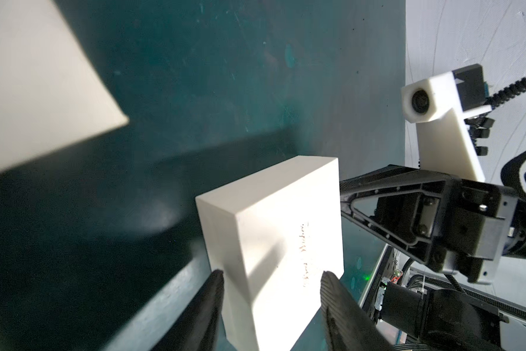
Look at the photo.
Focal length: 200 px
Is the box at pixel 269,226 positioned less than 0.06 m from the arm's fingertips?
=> Yes
